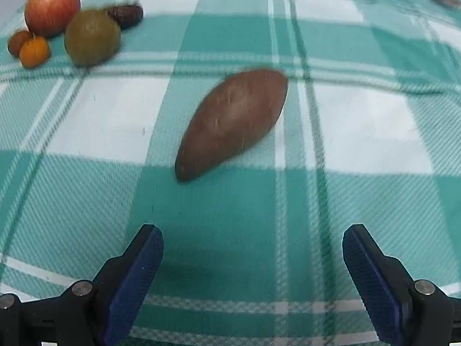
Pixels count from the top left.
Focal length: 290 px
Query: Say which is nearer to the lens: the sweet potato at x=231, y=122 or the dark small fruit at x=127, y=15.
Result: The sweet potato.
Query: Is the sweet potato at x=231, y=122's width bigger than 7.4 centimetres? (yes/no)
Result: No.
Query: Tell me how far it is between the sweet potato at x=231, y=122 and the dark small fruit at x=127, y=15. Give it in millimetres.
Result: Approx. 175 millimetres.
